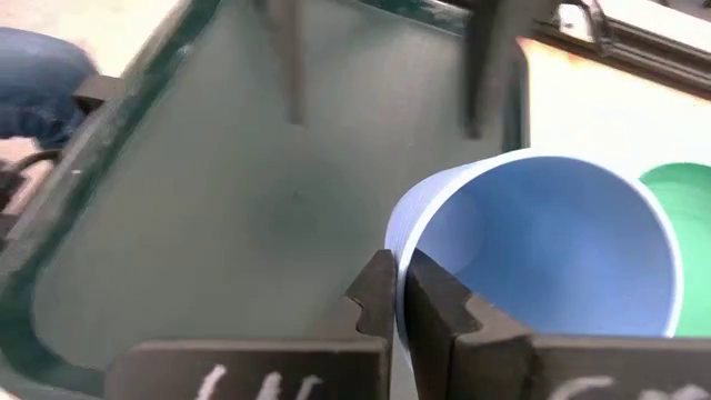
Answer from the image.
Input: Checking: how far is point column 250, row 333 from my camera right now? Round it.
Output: Around 9 inches.
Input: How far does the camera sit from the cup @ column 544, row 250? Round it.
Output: Around 5 inches.
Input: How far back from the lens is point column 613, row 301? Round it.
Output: Around 4 inches.
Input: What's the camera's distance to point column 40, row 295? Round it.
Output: Around 9 inches.
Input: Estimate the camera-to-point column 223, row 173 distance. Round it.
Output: Around 11 inches.
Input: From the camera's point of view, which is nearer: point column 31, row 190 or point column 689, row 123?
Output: Point column 31, row 190.
